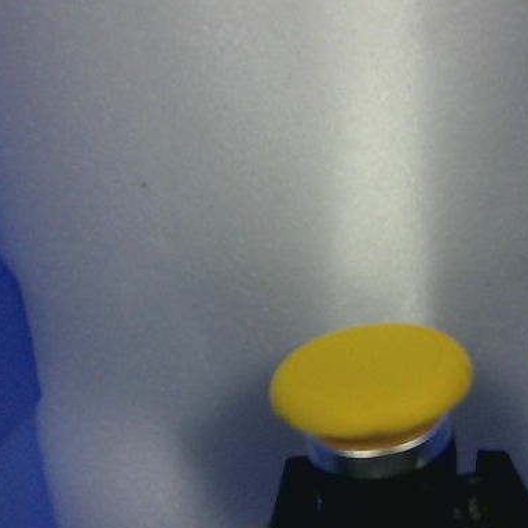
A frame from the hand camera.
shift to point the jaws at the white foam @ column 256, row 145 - 3.2 cm left and 8.5 cm up
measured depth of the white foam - 14.0 cm
